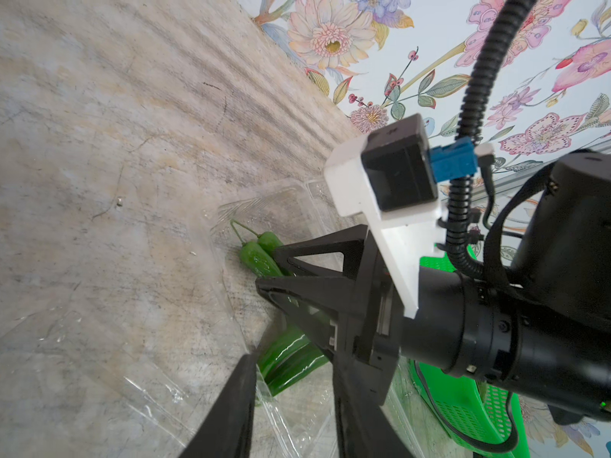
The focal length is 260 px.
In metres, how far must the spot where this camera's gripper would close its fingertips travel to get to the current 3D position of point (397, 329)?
0.06

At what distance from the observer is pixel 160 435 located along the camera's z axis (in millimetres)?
157

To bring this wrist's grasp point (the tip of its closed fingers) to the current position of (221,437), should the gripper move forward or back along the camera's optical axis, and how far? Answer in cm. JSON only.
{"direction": "back", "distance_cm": 3.6}

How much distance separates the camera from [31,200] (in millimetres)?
141

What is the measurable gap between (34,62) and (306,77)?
376mm

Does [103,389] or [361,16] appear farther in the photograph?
[361,16]

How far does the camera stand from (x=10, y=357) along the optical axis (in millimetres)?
121

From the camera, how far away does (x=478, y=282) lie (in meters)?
0.15

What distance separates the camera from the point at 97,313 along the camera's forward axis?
0.15 m

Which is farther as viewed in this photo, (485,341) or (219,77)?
(219,77)

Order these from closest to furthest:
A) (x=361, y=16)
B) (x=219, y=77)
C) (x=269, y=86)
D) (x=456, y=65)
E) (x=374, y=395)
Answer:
(x=374, y=395) → (x=219, y=77) → (x=269, y=86) → (x=361, y=16) → (x=456, y=65)

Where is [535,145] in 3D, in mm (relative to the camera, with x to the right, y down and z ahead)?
(565, -194, 648)

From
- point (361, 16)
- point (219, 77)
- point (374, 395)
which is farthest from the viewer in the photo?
point (361, 16)

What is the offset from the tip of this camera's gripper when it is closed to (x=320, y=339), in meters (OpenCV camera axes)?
(0.013, 0.019, 0.073)

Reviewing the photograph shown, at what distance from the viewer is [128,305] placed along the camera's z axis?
6.41 inches

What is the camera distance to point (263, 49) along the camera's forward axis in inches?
14.59

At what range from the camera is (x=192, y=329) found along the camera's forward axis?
0.19 metres

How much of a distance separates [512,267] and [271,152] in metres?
0.26

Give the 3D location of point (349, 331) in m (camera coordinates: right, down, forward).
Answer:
(0.023, 0.051, 0.140)

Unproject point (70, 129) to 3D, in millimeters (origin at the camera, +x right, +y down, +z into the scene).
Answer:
(-157, -62, 164)

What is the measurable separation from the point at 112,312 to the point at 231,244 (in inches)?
3.97

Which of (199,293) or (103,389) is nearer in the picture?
(103,389)

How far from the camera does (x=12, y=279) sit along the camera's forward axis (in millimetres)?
128

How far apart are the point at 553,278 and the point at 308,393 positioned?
0.22 meters

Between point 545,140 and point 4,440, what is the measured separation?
931mm

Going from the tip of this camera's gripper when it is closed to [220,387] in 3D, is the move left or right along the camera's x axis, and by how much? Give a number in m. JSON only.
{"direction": "left", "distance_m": 0.061}

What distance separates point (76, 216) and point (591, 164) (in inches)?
10.35
